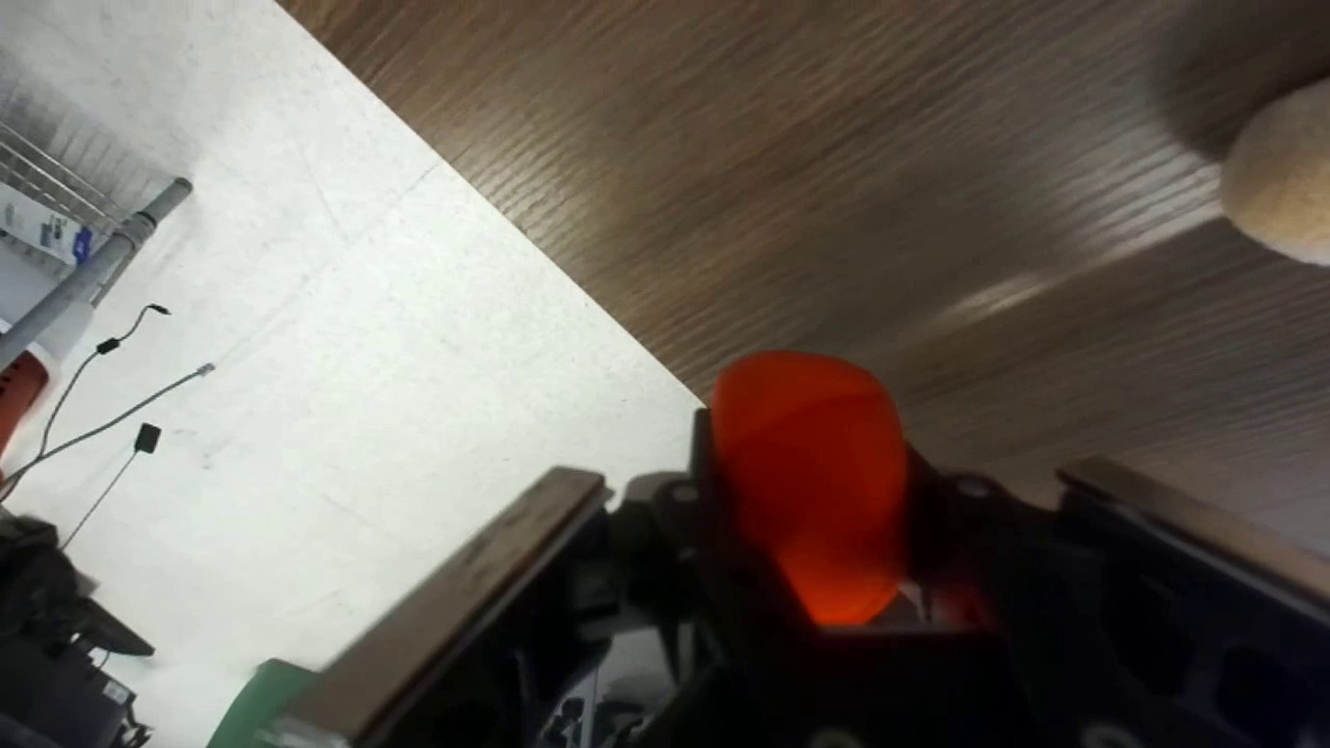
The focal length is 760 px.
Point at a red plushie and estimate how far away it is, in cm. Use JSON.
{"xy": [812, 435], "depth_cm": 14.0}
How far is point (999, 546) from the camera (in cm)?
10.5
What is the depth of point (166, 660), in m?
2.357
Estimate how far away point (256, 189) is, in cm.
108.5
